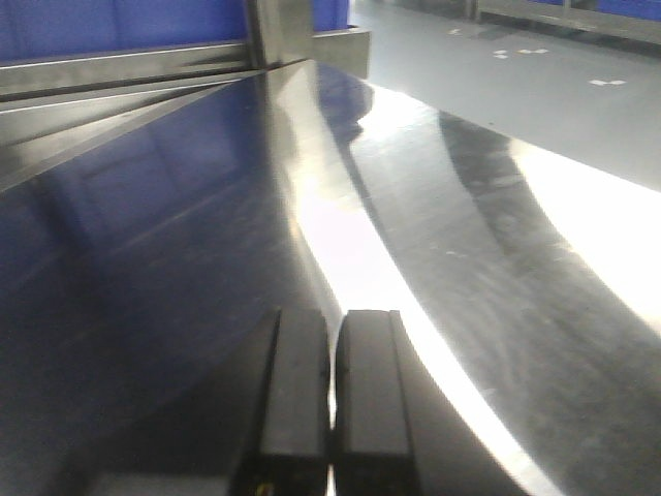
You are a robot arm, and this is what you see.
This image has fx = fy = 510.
**Question:** Could you check if point x=615, y=304 is closer to the camera than 50 centimeters? Return a boolean.
**Answer:** true

**Question:** At what distance from the camera does point x=211, y=215 appear? Tell me briefly.
**Answer:** Roughly 36.3 centimeters from the viewpoint.

**Question:** ok so point x=130, y=405 and point x=336, y=312, which one is further away from the camera in this shot
Answer in a sentence.
**Answer:** Point x=336, y=312 is the farther one.

**Question:** distance camera point x=532, y=382
Answer in a sentence.
**Answer:** Point x=532, y=382 sits about 22.4 centimeters away.

**Question:** Let me know the depth of point x=44, y=343. Answer in a sentence.
**Answer:** The depth is 26.8 centimeters.

